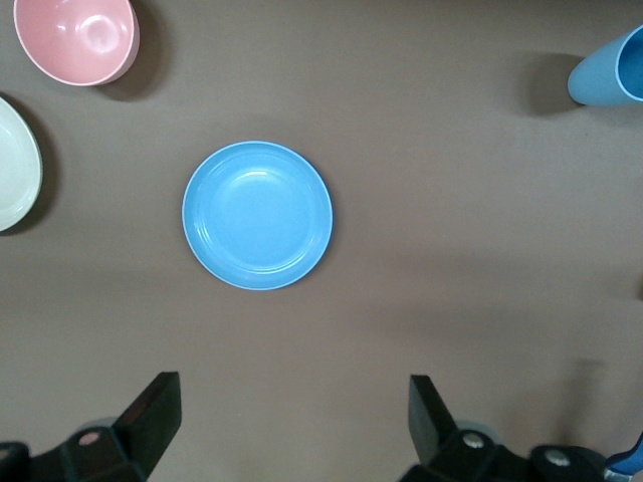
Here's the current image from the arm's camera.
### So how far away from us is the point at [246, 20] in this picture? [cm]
That's 48.8 cm.

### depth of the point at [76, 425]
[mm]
The point at [76, 425] sits about 610 mm away.

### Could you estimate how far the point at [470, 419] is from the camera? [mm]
Estimated at 596 mm.

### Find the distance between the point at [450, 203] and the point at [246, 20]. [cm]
Somewhere around 35.6 cm.

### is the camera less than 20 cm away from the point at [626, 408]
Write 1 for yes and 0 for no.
0

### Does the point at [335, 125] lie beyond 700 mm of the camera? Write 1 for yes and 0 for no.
0

